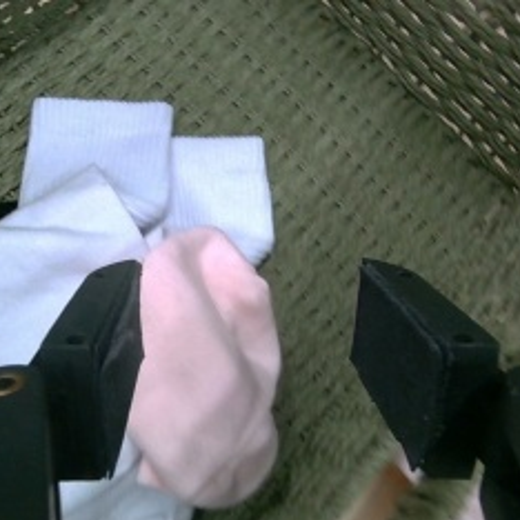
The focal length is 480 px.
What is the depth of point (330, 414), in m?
0.23
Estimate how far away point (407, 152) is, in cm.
27.3
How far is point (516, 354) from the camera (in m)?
0.14
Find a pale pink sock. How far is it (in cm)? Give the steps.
Position in the image: (203, 434)
Edge pixels: (201, 505), (209, 229)
Apparent size = √((209 − 201)² + (505 − 229)²) = 276 px
Real size ≈ 10.8 cm
Depth = focal length × real size / apparent size = 480 × 10.8 / 276 = 18.8 cm
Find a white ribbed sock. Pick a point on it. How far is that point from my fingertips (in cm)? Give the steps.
Where the fingertips would meet: pixel (243, 298), depth ≈ 11.4 cm
White ribbed sock: pixel (221, 196), depth ≈ 24.1 cm
Ahead = object depth − fingertip depth = 24.1 − 11.4 = 12.7 cm
Right of the fingertips ≈ 0.0 cm
Down from the fingertips ≈ -4.3 cm
Distance = √(ahead² + right² + down²) = √(12.7² + 0.0² + (-4.3)²) = 13.4 cm
